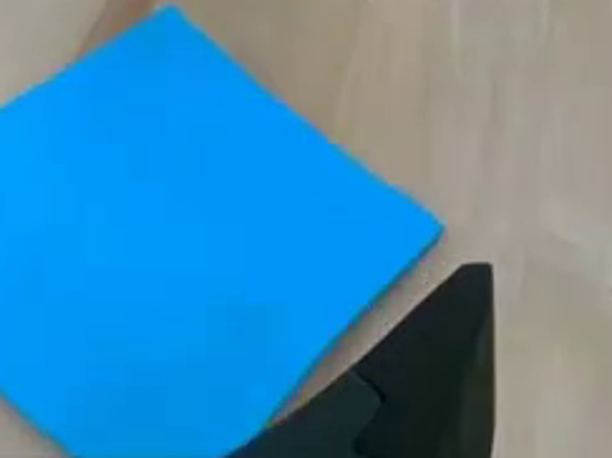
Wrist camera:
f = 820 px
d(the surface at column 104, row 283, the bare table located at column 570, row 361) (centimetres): 9
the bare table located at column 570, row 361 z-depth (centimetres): 15
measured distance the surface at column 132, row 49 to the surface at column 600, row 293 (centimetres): 11
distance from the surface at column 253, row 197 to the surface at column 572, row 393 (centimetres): 7
